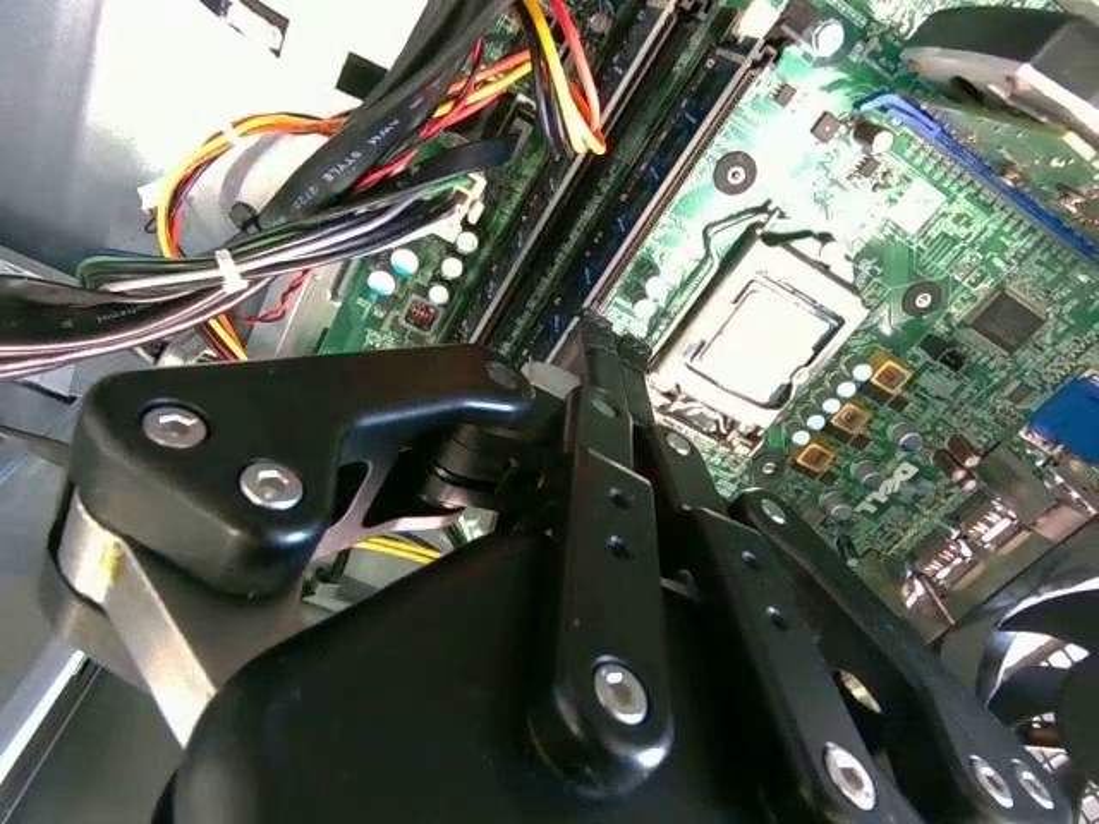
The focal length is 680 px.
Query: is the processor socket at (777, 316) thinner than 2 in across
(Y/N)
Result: N
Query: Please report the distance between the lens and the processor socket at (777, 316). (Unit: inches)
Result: 8.1 in
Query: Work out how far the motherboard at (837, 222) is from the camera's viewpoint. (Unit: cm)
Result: 19.6 cm
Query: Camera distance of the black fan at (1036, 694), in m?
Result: 0.193 m
